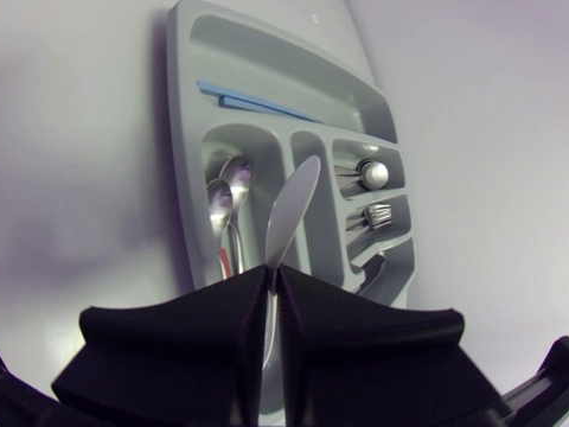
the organizer at column 179, row 119 camera range:
0.117 metres.
the silver knife at column 289, row 214 camera range:
0.096 metres.
pixel column 211, row 68 camera range:
0.173 metres.
pixel column 268, row 64 camera range:
0.213 metres.
pixel column 267, row 82 camera range:
0.224 metres.
pixel column 420, row 148 camera range:
0.552 metres.
range to pixel column 298, row 107:
0.264 metres.
